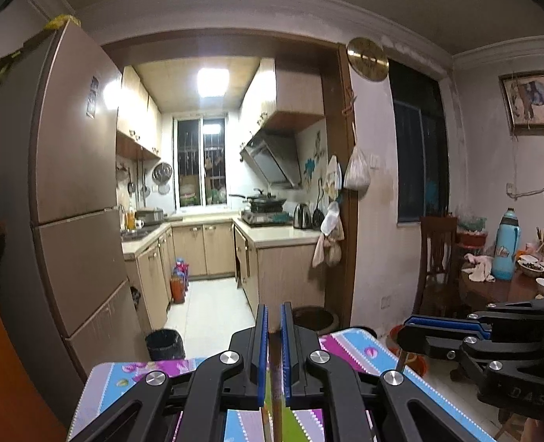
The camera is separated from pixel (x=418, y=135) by 161 centimeters.
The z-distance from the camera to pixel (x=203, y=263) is 297 centimeters.
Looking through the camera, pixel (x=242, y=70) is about 206 centimeters away.
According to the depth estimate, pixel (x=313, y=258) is 158 centimeters from the camera.
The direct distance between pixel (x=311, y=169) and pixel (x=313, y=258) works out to 78 centimeters.
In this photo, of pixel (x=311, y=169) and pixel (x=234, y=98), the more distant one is pixel (x=234, y=98).
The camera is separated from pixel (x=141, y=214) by 253 centimeters.
